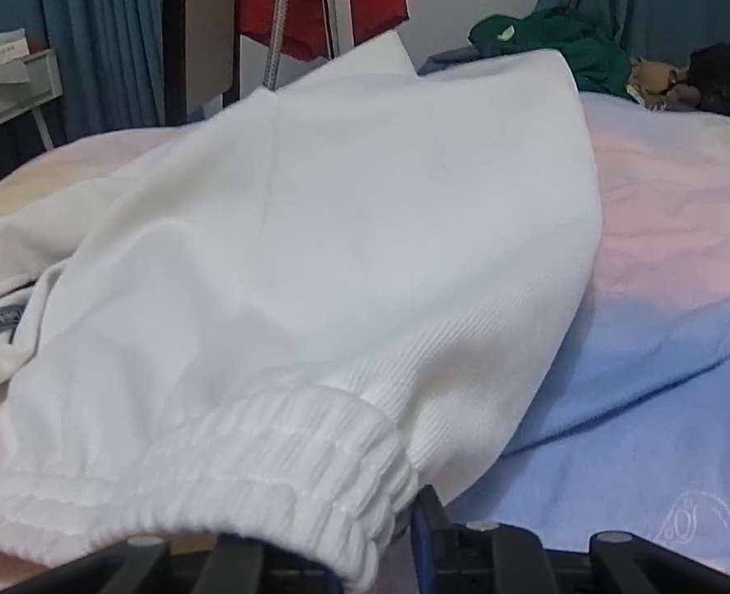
How far is the red garment at pixel (300, 9) away from the bed at pixel (729, 371) in millimetres? No need to be exact.
The 3D distance between the red garment at pixel (300, 9) and the bed at pixel (729, 371) comes to 1378 mm.
Straight-line distance, the point at (709, 459) to the point at (615, 314) in millimetres? No need to be exact.
Measured in 3D, the distance from the point at (709, 459) to the point at (615, 314) is 114 mm.
At what distance from the camera does the bed at pixel (729, 371) appear in millimetres? No need to be exact.
The scene depth at the bed at pixel (729, 371) is 271 mm.
How far is the red garment at pixel (300, 9) from where the picture was taken in millimetres? No need to be exact.
In camera coordinates, the red garment at pixel (300, 9) has a depth of 1376 mm.
Is the point at (69, 62) nearer the camera than the point at (709, 459), or is it the reverse?
Of the point at (69, 62) and the point at (709, 459), the lower depth value goes to the point at (709, 459).
Where along the depth axis is the point at (703, 206), counting from the camera in millimetres? No need to be exact.
The estimated depth of the point at (703, 206) from the camera is 449 mm.
If you stretched a string from the point at (69, 62) straight to the point at (531, 3), how long would it be in millimetres? No need to be exact.
Between the point at (69, 62) and the point at (531, 3), the distance is 1573 mm.
Need the farther of the point at (615, 314) and the point at (682, 125) from the camera.
Comparing how far the point at (615, 314) and the point at (682, 125) are from the camera, the farther is the point at (682, 125).
